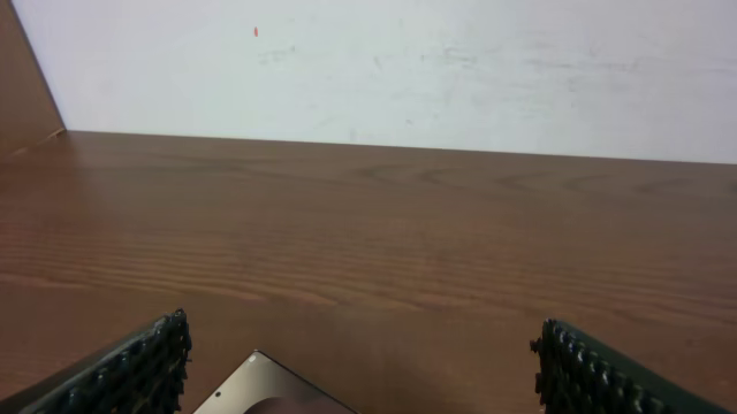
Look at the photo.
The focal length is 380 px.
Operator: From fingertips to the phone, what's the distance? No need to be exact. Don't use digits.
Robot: Eighteen centimetres
